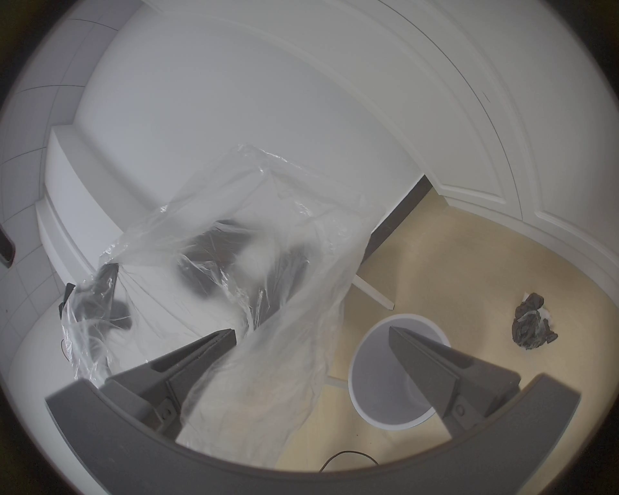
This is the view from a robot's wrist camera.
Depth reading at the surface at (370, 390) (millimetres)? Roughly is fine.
Close to 302 millimeters.
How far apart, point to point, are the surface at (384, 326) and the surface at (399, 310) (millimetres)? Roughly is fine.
Around 304 millimeters.
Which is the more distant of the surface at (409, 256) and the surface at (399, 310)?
The more distant is the surface at (409, 256).
